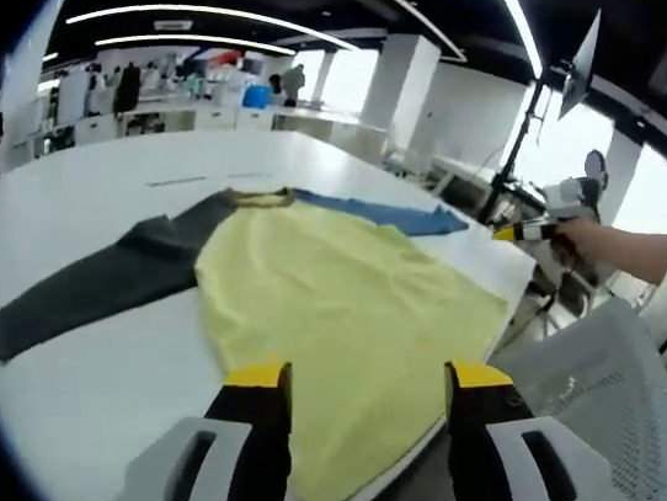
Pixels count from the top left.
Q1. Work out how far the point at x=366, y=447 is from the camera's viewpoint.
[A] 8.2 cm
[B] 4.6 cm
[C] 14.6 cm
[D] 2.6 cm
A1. C

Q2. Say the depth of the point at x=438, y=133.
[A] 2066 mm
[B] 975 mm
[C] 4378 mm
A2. C

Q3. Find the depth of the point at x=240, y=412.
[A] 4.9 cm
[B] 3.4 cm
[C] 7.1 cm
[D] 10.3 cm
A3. C

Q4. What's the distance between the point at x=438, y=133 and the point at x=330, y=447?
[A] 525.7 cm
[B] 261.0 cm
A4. A

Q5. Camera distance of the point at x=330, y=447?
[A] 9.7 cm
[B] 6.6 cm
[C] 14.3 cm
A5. C

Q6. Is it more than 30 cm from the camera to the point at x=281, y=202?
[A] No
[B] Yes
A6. B

